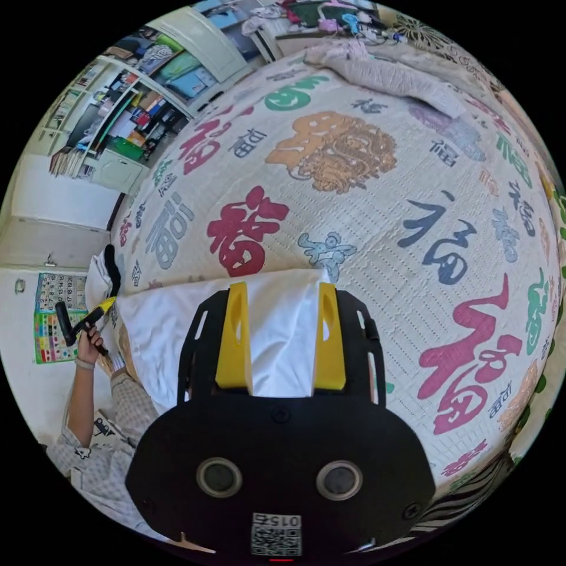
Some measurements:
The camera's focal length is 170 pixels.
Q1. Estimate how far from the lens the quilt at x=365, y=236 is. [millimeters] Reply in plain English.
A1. Looking through the camera, the quilt at x=365, y=236 is about 152 mm away.

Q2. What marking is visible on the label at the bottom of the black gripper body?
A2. The label bears a black and white QR code with a short line of characters.

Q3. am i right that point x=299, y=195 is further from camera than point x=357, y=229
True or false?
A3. True

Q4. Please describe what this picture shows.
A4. A fisheye view shows a black and yellow gripper holding white fabric over a bed with a decorated cover, with a person at the left holding another device and filled shelves in the background.

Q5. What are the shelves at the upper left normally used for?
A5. Storing books and other belongings.

